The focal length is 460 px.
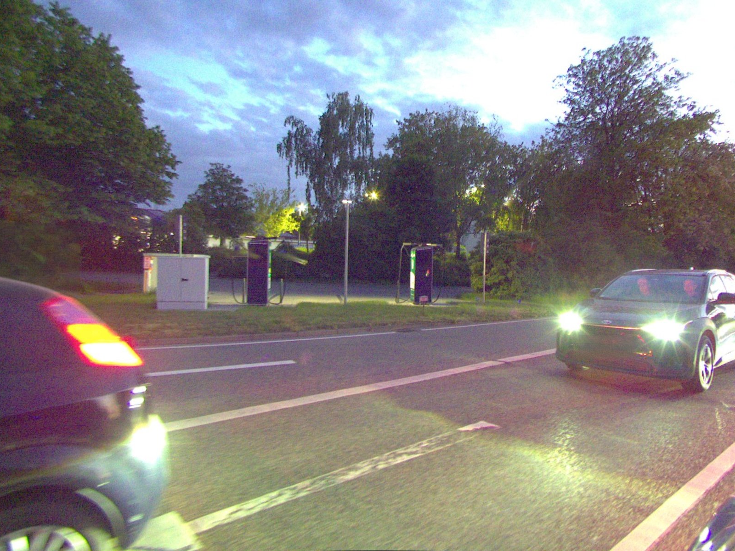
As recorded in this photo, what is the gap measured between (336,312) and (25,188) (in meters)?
13.8

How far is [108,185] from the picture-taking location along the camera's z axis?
23.7 metres

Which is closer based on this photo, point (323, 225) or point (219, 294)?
point (219, 294)

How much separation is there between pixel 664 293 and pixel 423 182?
2871 cm

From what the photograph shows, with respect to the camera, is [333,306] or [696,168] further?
[696,168]

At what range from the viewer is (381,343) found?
940 cm

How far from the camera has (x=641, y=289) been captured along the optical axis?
791 cm

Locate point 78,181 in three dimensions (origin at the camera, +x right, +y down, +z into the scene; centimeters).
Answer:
(-1314, -412, 2108)

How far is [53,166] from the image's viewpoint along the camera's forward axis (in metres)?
21.4

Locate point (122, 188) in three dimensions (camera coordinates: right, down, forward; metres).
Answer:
(-11.29, -3.83, 21.26)

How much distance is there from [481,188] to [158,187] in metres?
30.7

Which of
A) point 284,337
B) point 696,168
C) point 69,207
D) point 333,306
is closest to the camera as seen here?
point 284,337

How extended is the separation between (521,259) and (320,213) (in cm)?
1639

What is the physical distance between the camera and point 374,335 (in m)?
10.4

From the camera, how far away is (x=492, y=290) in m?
22.6

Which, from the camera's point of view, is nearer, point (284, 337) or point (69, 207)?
point (284, 337)

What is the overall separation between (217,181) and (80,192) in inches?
997

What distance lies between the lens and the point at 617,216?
31655 millimetres

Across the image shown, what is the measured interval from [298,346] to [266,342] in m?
0.89

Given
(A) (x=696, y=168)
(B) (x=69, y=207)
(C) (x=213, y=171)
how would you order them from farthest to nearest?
1. (C) (x=213, y=171)
2. (A) (x=696, y=168)
3. (B) (x=69, y=207)

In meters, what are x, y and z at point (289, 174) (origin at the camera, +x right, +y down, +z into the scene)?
(-5.82, -7.28, 34.26)

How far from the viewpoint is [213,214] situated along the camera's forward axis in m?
44.9

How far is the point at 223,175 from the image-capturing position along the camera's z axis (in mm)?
46370
